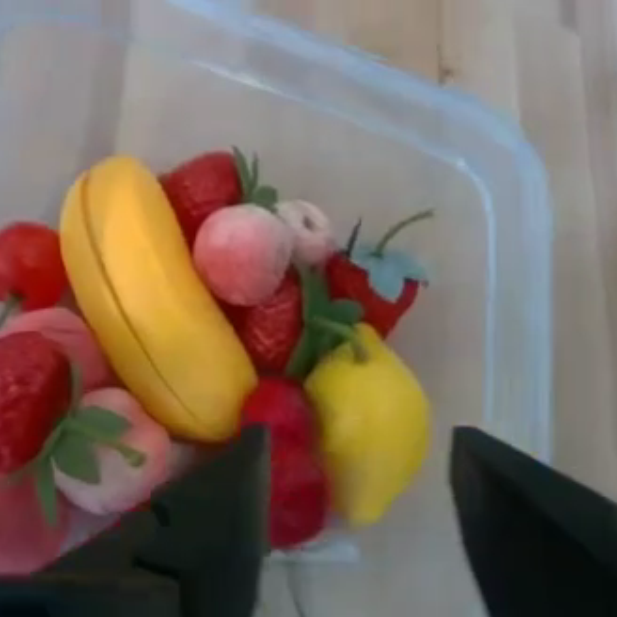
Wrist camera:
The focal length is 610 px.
**To move the banana farther from the frame's centre, would a right or left pan of the camera help?**
Right.

**To bring the red berry into the middle of the view after focusing on the banana, should I tell the operator to pan right or left?**
Right.

